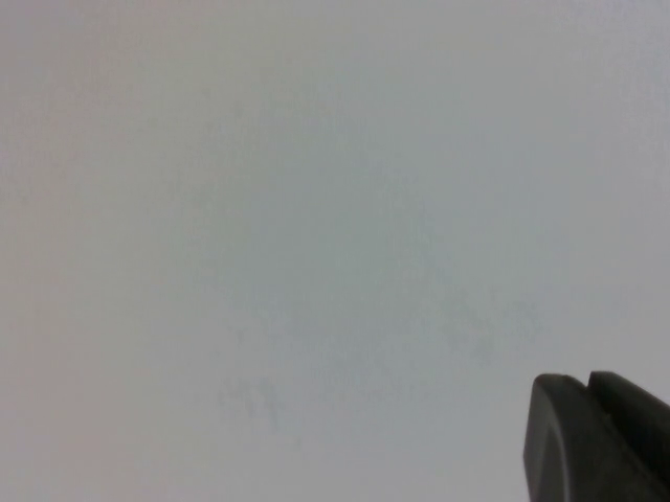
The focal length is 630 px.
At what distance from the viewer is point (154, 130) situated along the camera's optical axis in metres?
0.547

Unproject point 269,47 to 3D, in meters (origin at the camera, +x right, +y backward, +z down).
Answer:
(-0.057, -0.538, -0.176)

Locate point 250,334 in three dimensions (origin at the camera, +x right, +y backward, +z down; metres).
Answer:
(-0.076, -0.559, 0.068)

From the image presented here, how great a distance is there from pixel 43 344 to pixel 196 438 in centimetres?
15.8

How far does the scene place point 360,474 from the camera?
1.858 feet

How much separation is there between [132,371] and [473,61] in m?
0.398

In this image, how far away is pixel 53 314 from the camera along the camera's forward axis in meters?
0.563

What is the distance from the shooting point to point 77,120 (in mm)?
547

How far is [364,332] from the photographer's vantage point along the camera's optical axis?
0.555m

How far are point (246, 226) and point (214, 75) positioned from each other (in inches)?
5.12

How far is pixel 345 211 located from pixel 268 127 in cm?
9.8

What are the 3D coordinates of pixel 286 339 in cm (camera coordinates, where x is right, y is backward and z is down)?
(-4.5, -55.8, 7.3)

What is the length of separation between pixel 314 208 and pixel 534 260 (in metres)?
0.194

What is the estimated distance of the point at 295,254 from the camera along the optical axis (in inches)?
21.70

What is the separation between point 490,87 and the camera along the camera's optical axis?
538mm

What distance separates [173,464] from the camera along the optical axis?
0.573m

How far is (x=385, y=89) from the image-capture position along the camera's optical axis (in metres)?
0.540

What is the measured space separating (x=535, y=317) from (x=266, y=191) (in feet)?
0.840
